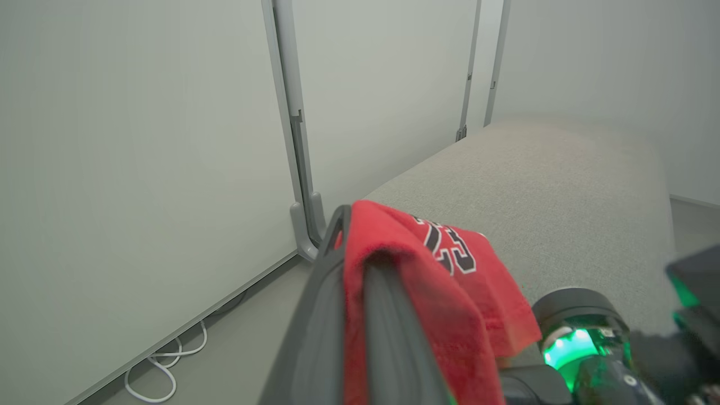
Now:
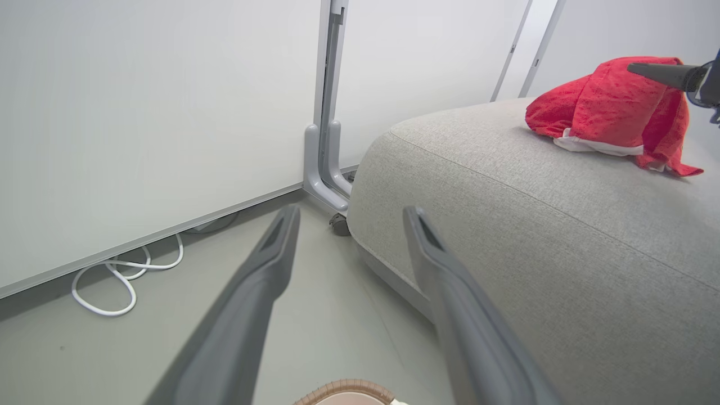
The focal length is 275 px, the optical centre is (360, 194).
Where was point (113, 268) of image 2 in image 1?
[154, 360]
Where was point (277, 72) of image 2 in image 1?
[256, 176]
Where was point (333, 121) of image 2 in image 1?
[313, 194]
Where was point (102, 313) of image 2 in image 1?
[152, 401]
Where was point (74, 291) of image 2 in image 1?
[127, 386]
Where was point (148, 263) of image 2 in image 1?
[180, 350]
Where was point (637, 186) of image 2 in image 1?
[536, 245]
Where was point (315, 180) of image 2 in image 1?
[307, 246]
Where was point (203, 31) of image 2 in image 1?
[191, 170]
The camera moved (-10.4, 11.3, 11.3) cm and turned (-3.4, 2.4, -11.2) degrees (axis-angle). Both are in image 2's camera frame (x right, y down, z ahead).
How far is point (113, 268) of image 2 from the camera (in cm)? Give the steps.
In image 1: (154, 360)
Lens distortion: too large to triangulate
Depth ≈ 53.3 cm
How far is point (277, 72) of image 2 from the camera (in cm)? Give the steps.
In image 1: (256, 176)
Lens distortion: small
Corrected for the turn = (256, 176) rotated by (3.4, -2.4, 11.2) degrees = (249, 138)
Parallax in y = 138 − 72 = 66 px
Pixels from centre = 138 − 194 = -56 px
Depth = (focal length × move down − pixels from centre × move ahead) ÷ parallax = (275 × 11.3 − (-56) × 11.3) ÷ 66 = (3107.5 − (-632.8)) ÷ 66 = 3740.3 ÷ 66 = 56.7 cm
